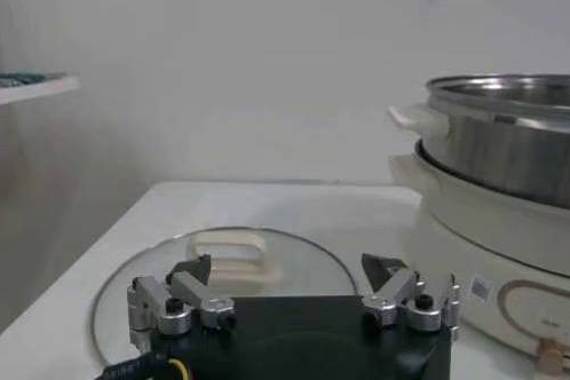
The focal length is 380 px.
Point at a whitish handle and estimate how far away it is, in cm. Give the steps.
Location: (418, 118)
Endpoints: (392, 120), (448, 120)
Apparent span = 448 - 392 = 56 px
Real span ≈ 5.0 cm
Distance from the camera = focal length × real span / apparent span = 380 × 5.0 / 56 = 33.9 cm
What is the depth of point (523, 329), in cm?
31.3
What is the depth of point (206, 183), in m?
0.740
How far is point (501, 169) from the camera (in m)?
0.300
